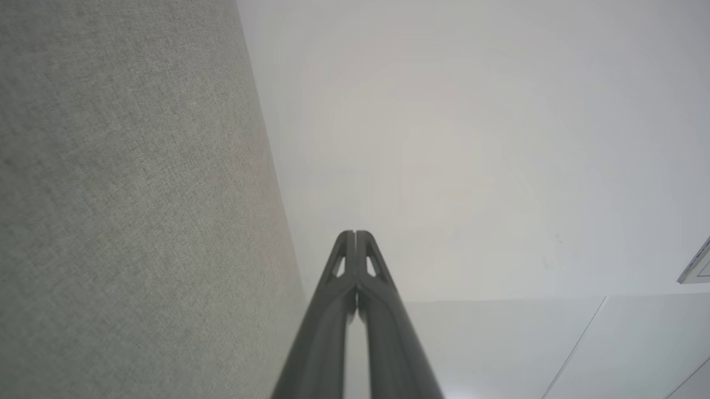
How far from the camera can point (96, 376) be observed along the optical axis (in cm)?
14.0

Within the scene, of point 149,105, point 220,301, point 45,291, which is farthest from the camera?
point 220,301

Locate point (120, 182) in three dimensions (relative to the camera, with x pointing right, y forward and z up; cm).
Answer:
(-12.9, 15.5, 1.0)

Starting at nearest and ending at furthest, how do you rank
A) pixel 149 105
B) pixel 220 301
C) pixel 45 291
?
1. pixel 45 291
2. pixel 149 105
3. pixel 220 301

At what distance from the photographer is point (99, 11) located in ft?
0.462

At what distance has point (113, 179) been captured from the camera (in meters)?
0.151

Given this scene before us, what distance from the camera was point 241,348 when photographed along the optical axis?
27.1cm

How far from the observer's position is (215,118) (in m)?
0.241

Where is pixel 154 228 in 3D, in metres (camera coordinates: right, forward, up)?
(-0.125, 0.178, -0.018)

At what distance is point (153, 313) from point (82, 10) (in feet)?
0.560

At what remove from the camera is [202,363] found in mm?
218

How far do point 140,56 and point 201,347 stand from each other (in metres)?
0.206

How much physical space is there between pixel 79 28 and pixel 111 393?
0.188 m

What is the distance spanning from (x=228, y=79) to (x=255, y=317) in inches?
9.38

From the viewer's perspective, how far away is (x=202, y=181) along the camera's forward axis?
0.223 meters

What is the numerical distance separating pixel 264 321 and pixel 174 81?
253mm

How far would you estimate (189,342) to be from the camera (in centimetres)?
20.6

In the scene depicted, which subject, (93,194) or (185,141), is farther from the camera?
(185,141)

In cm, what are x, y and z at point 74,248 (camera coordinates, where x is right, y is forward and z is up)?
(-13.2, 13.1, -2.3)

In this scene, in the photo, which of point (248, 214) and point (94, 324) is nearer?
point (94, 324)

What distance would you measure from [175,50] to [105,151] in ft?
0.311

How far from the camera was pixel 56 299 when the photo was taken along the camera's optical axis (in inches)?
4.88
